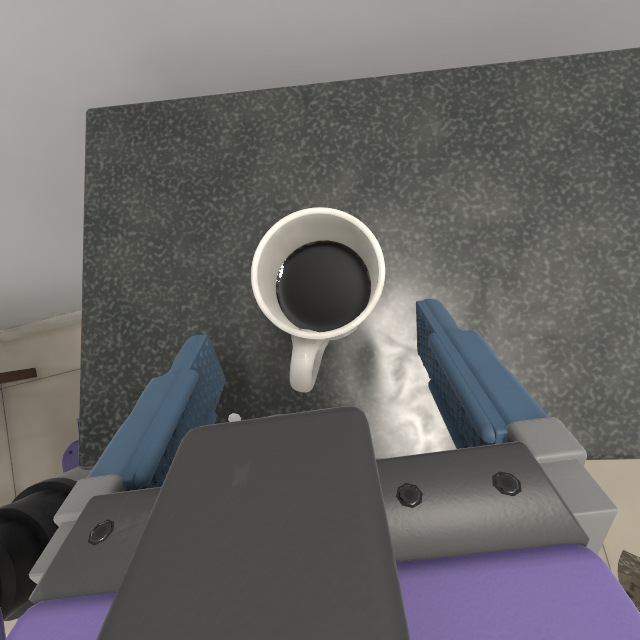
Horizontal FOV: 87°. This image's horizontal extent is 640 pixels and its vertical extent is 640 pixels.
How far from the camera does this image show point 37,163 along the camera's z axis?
0.440 m

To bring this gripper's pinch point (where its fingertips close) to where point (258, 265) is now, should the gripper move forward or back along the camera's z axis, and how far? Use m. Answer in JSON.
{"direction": "forward", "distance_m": 0.044}

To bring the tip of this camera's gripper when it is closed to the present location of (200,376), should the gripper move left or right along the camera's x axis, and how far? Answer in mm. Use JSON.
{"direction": "left", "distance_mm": 47}

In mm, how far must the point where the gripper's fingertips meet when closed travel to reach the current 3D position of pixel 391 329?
142

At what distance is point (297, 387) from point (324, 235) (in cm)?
10.7

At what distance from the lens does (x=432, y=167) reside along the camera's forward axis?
0.966 feet

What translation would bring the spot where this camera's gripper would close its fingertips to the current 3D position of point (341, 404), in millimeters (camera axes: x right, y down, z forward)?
(21, 61, 125)

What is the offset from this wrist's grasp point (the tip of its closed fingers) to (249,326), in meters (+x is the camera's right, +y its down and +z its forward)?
(-0.060, -0.005, 0.138)

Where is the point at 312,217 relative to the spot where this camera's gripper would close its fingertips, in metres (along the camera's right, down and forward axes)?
(-0.002, -0.074, 0.049)

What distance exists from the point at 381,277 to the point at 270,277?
0.080 meters

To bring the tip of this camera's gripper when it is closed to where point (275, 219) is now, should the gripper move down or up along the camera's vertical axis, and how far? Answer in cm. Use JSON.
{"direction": "up", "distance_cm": 10.2}

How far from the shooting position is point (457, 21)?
0.382 m

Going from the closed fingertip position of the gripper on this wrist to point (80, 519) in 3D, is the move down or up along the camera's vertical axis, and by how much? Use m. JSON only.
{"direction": "down", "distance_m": 0.031}

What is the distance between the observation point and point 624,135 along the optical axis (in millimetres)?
283

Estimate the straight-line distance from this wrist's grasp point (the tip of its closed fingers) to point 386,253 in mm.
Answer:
161

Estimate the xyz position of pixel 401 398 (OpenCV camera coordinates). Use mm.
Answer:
(68, 66, 279)

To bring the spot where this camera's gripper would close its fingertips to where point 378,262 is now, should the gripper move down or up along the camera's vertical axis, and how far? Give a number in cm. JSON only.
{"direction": "up", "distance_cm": 4.4}

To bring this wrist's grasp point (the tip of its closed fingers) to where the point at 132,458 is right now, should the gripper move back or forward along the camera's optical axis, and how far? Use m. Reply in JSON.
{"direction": "back", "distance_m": 0.063}

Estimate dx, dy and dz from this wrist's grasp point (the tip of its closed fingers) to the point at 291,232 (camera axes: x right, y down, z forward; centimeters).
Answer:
(-1.6, -6.8, 6.0)

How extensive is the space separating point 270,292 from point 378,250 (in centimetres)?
7.9
